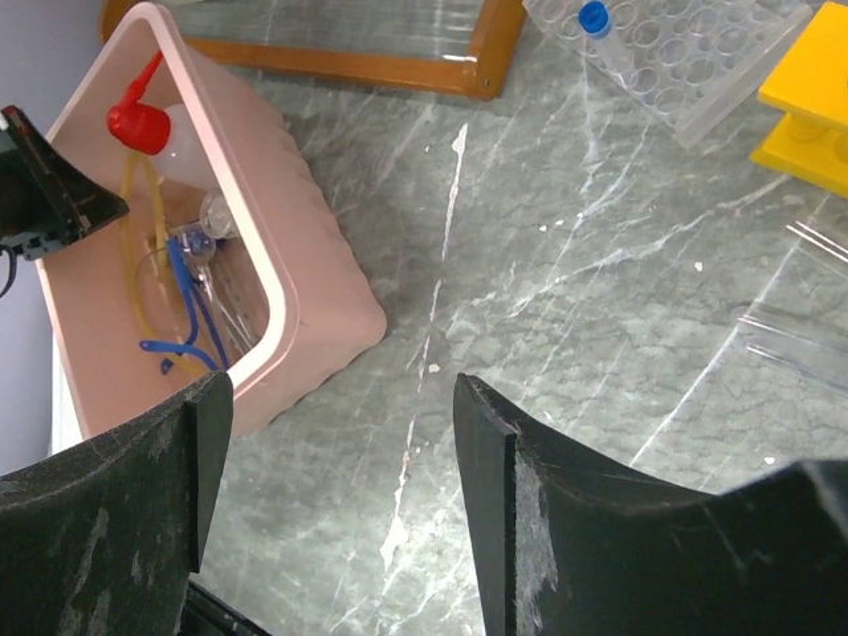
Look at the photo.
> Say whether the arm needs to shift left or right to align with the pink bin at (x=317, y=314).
Left
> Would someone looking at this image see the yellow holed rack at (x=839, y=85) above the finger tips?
Yes
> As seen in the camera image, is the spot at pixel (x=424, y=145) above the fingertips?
Yes
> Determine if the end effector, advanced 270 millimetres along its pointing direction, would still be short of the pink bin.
No
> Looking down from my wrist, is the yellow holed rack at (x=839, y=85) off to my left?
No
